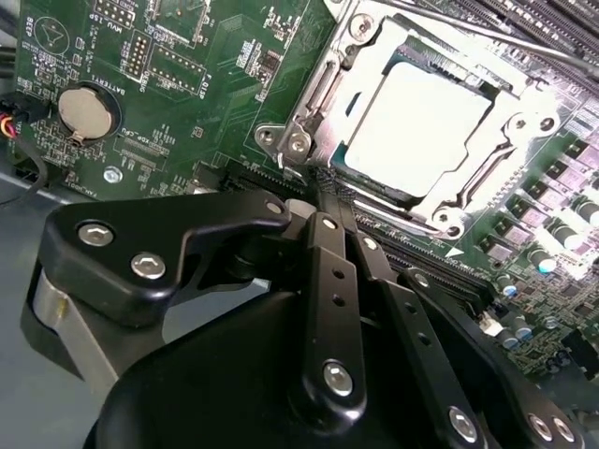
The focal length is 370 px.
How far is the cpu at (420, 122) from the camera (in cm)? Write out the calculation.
Physical span ~ 4.3 cm
Edge pixels: (389, 185), (443, 78)
Span in pixels = sqrt((443 - 389)**2 + (185 - 78)**2) = 120 px
Depth = focal length * physical span / span in pixels = 370 * 4.3 / 120 = 13.3 cm
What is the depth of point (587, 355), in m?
0.188
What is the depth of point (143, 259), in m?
0.072
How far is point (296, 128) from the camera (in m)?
0.142
